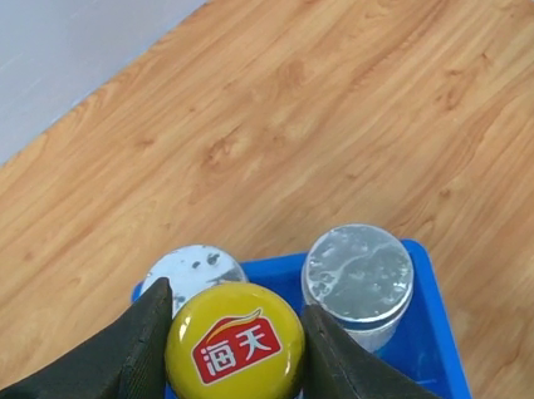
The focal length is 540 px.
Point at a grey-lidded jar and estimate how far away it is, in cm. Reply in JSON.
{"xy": [357, 274], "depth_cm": 28.2}
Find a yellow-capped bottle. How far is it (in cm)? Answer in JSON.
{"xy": [235, 341], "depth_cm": 11.6}
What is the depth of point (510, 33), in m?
0.553
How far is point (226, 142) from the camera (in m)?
0.513
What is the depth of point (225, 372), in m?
0.115
